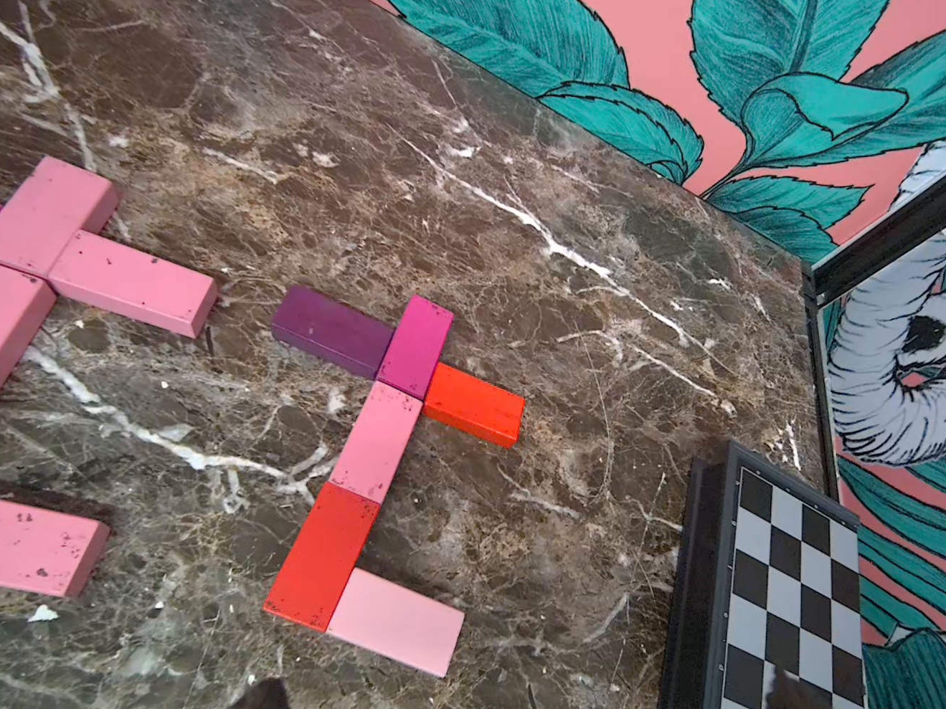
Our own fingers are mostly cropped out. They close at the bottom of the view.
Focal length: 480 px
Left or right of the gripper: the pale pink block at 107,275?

left

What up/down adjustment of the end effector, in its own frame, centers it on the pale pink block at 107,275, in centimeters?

4 centimeters up

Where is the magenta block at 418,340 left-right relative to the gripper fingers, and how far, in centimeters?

7 centimeters left

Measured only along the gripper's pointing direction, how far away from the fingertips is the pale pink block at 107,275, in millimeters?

177 millimeters

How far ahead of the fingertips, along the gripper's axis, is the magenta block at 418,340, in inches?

9 inches

